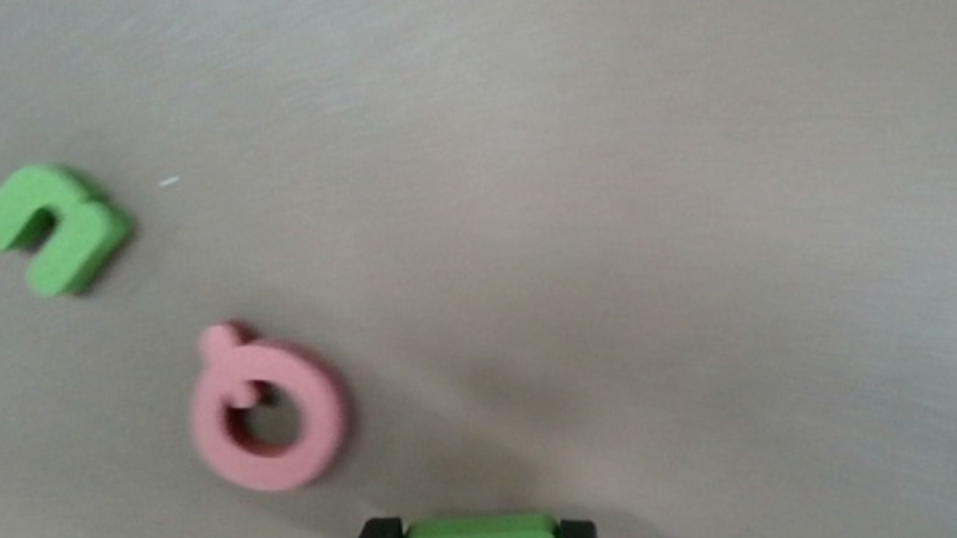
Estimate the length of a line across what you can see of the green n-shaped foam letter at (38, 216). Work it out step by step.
Actual span ≈ 2.5 cm
Edge pixels: (3, 187), (99, 268)
Span in pixels = √((99 - 3)² + (268 - 187)²) = 126 px
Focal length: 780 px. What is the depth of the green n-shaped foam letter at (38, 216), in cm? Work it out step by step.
Distance = focal length × actual span / span in pixels = 780 × 2.5 / 126 = 15.5 cm
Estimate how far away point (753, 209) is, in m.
0.162
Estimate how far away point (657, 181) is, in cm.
16.2
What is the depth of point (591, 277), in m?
0.166
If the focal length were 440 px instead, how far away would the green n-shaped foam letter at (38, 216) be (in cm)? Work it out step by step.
Distance = focal length × actual span / span in pixels = 440 × 2.5 / 126 = 8.7 cm
